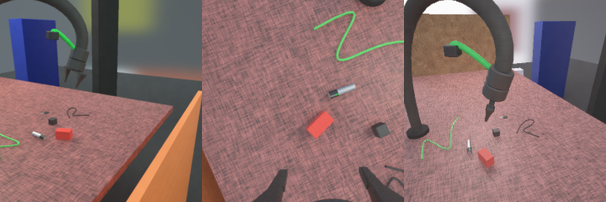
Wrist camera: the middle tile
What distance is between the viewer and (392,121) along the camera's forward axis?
36.6cm

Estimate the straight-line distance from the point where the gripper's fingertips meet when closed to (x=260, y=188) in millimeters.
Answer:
271

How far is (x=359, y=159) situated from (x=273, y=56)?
327 millimetres

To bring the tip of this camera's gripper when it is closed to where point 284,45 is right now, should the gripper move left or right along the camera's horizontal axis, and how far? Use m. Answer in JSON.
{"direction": "left", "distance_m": 0.066}

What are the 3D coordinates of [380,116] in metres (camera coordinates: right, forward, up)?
(0.193, 0.366, -0.038)

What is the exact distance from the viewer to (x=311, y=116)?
0.36m

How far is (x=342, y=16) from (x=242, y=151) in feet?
1.35

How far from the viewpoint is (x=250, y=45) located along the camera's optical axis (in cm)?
36.9

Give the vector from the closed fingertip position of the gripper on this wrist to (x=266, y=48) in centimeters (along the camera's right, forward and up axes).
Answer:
(-10.8, 21.8, 19.9)

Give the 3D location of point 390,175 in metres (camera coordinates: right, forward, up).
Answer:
(0.214, 0.360, -0.184)

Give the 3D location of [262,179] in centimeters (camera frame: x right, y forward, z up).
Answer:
(-9.4, 35.6, -18.4)

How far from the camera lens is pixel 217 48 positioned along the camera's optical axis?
0.37 metres

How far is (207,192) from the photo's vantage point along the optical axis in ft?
1.53

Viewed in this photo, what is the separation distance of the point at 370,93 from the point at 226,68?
1.162 ft

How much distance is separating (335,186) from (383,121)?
0.651 feet

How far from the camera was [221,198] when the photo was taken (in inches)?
19.86

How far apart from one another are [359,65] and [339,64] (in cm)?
5.2

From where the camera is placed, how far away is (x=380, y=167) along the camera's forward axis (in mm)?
361

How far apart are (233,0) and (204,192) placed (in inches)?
20.98

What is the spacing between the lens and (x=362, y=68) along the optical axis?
0.37m

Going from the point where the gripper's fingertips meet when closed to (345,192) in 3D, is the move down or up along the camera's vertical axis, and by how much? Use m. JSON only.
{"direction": "down", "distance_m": 0.149}

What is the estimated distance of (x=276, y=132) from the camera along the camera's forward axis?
1.184ft
